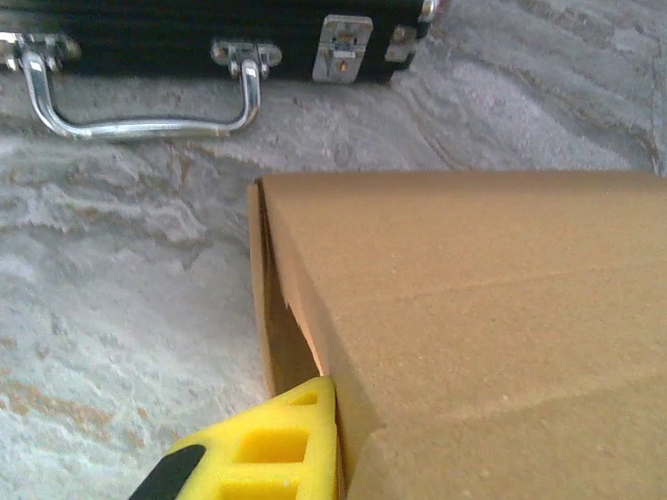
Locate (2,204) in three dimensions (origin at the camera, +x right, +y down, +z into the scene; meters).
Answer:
(-0.149, -0.020, 0.180)

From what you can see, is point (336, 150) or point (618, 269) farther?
point (336, 150)

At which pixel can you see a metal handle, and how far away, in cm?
(138,128), 20.1 cm

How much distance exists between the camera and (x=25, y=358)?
0.16 metres

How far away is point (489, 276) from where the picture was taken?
4.25 inches

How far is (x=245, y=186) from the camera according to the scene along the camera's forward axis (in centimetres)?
21.1

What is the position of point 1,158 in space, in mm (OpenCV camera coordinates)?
(-157, -43, 188)

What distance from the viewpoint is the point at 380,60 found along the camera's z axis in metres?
0.24

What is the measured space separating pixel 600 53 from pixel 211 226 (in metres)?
0.35

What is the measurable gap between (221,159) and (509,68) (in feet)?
0.74

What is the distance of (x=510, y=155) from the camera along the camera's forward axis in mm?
265

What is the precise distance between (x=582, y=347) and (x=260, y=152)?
0.18 meters

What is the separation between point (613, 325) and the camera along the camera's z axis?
0.09m

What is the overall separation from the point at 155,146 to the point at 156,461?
147mm

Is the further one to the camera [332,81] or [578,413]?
[332,81]

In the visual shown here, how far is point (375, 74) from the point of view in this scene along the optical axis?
247mm

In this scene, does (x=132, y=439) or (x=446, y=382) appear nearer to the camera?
(x=446, y=382)

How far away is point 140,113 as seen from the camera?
0.21 m
